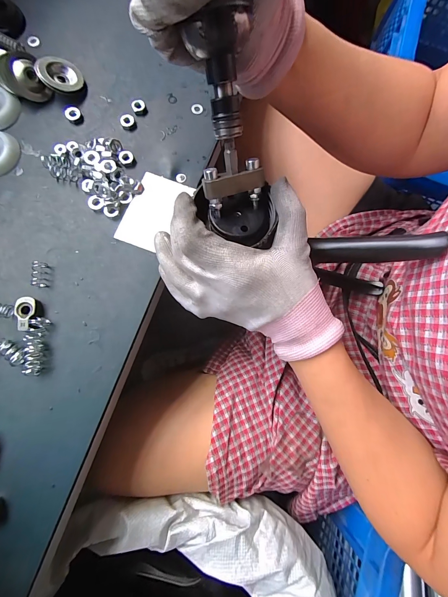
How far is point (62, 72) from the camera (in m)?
0.27
